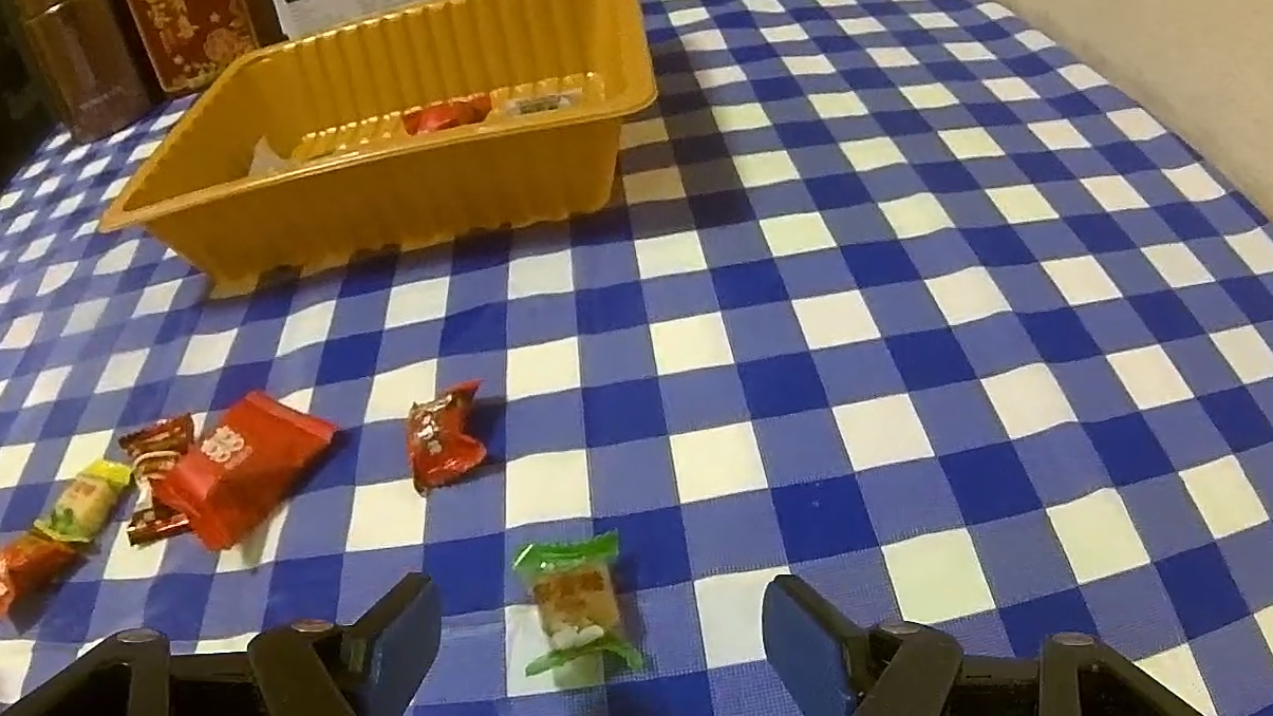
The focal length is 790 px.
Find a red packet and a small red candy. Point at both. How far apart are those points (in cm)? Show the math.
Red packet: pixel (241, 472), depth ≈ 25.4 cm
Small red candy: pixel (441, 449), depth ≈ 25.5 cm
Difference in the image plane ≈ 7.3 cm
Depth difference = 25.5 - 25.4 = 0.1 cm
Straight-line distance = √(difference in the image plane² + depth difference²) = √(7.3² + 0.1²) = 7.3 cm
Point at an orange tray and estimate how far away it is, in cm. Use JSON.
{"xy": [563, 38], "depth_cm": 44.8}
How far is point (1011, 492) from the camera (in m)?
0.217
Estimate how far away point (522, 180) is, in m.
0.332
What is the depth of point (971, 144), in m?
0.350
